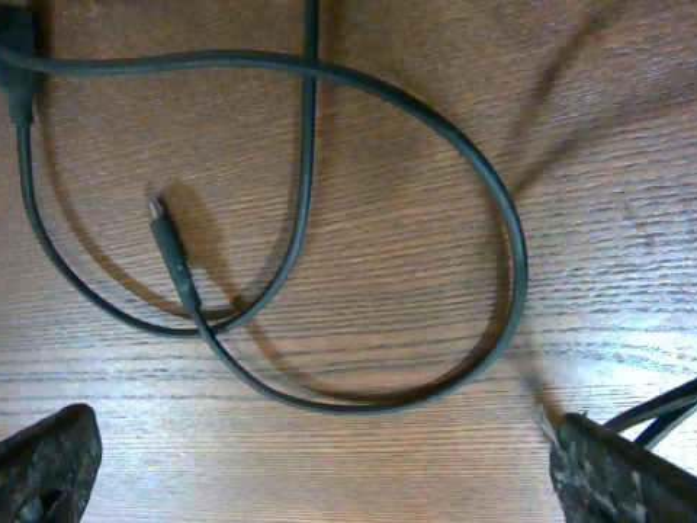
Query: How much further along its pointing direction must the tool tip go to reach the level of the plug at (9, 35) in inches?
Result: 4
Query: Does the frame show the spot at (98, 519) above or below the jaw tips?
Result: below
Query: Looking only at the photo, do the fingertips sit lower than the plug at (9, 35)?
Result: yes
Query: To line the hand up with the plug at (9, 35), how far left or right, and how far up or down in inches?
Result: 4 to the left, then 3 up
